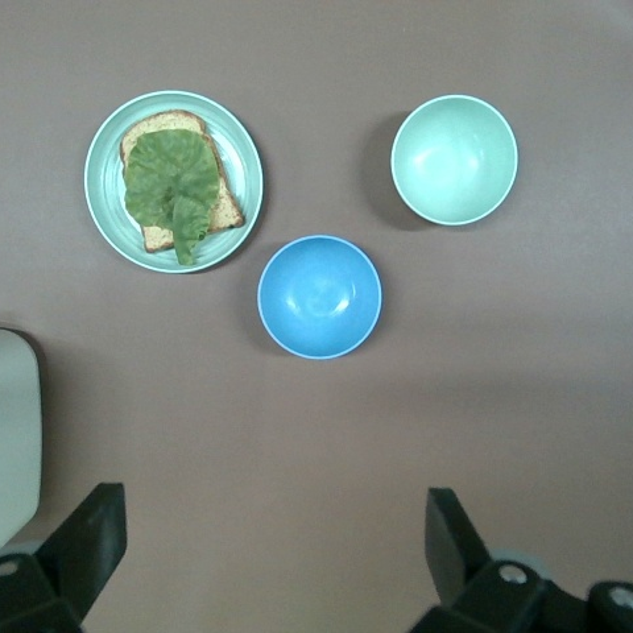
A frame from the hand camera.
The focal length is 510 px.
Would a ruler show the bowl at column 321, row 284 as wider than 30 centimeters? no
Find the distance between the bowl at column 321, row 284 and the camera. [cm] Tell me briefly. The distance from the camera to the bowl at column 321, row 284 is 59.6 centimeters.
